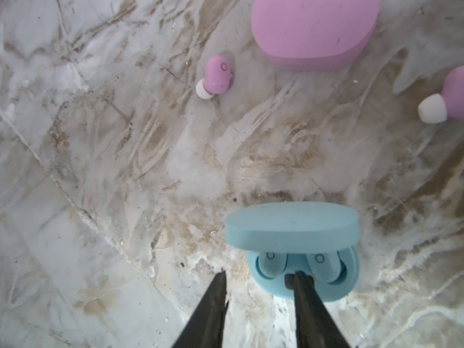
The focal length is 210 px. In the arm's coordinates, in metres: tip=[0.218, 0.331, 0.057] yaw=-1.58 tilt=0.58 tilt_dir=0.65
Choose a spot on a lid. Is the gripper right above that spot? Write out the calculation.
Lid: pixel (282, 227)
Going straight down, the gripper lands at: (268, 268)
Gap right in the image ≈ 0.015 m
Gap up in the image ≈ 0.028 m
Image right, in the arm's axes = (cos(yaw), sin(yaw)) = (cos(-1.58), sin(-1.58)) = (-0.009, -1.000)
Image up, in the arm's axes = (-sin(yaw), cos(yaw)) = (1.000, -0.009)
Move = gap right * image right + gap up * image up = 0.015 * (-0.009, -1.000) + 0.028 * (1.000, -0.009) = (0.028, -0.015) m
Goal = tip + move = (0.218, 0.331) + (0.028, -0.015) = (0.246, 0.316) m
Distance to move = sqrt(0.028^2 + (-0.015)^2) = 0.032 m
Lined up (within 0.02 m)? 0.032 >= 0.02, so no
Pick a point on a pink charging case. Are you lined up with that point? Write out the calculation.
Pink charging case: pixel (314, 17)
Going straight down, the gripper lands at: (268, 268)
Gap right in the image ≈ 0.023 m
Gap up in the image ≈ 0.112 m
Image right, in the arm's axes = (cos(yaw), sin(yaw)) = (cos(-1.58), sin(-1.58)) = (-0.009, -1.000)
Image up, in the arm's axes = (-sin(yaw), cos(yaw)) = (1.000, -0.009)
Move = gap right * image right + gap up * image up = 0.023 * (-0.009, -1.000) + 0.112 * (1.000, -0.009) = (0.112, -0.024) m
Goal = tip + move = (0.218, 0.331) + (0.112, -0.024) = (0.330, 0.307) m
Distance to move = sqrt(0.112^2 + (-0.024)^2) = 0.115 m
Lined up (within 0.02 m)? 0.115 >= 0.02, so no
